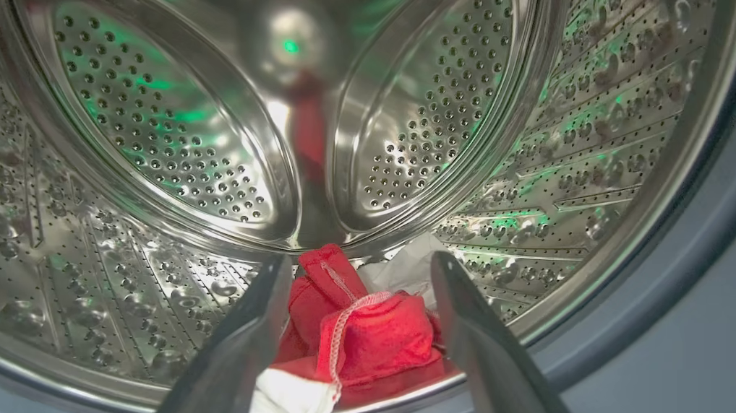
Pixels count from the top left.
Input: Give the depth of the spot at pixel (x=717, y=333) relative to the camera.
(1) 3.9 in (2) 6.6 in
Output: (1)
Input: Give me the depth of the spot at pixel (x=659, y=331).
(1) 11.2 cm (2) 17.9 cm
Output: (1)
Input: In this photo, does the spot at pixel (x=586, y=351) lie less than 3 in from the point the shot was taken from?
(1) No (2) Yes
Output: (1)
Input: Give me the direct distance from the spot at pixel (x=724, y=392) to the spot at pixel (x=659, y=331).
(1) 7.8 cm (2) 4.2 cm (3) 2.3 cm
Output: (3)
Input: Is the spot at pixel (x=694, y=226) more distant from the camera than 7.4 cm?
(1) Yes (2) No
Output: (1)
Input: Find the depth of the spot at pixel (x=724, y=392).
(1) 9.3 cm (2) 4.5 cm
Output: (1)
